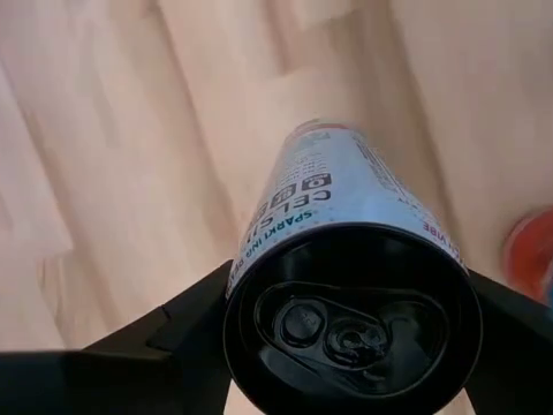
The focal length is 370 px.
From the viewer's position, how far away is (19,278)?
13.72 inches

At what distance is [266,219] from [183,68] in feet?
0.79

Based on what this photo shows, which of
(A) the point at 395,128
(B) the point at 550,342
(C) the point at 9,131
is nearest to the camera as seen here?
(B) the point at 550,342

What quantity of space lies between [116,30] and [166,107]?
0.223 feet

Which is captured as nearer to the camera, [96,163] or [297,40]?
[297,40]

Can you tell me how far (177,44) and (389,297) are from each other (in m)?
0.28

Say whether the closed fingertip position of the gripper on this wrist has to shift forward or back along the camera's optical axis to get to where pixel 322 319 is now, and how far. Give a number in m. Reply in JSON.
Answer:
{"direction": "back", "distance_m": 0.033}

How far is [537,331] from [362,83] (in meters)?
0.23

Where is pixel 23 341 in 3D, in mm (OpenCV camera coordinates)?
(-229, 122, 359)

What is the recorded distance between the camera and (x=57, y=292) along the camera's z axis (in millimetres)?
344

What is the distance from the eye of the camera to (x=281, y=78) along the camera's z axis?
27.7 centimetres

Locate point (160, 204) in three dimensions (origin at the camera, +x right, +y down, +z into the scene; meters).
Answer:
(-0.092, -0.002, 0.312)

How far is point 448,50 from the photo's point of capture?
0.689 ft

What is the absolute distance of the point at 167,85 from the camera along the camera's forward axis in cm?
29.5

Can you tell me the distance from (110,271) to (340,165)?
28.5 cm

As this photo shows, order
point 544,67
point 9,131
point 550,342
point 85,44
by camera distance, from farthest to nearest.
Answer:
point 9,131, point 85,44, point 544,67, point 550,342

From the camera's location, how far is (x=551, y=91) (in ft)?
0.66

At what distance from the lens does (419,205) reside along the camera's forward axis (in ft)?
0.28

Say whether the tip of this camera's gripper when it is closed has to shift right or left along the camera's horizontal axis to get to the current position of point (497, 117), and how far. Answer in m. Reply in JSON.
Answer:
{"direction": "right", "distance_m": 0.111}

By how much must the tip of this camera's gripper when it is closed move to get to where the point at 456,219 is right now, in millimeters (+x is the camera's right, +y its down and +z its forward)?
(94, -12, 119)

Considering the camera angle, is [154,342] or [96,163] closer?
[154,342]

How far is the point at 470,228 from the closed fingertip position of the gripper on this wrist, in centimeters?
15.6

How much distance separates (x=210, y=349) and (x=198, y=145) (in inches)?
9.42

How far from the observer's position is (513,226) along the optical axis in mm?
219

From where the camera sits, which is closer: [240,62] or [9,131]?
[240,62]

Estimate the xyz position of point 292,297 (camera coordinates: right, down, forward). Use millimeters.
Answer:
(3, 18, 74)

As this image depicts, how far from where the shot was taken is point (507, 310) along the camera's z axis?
6.8 centimetres
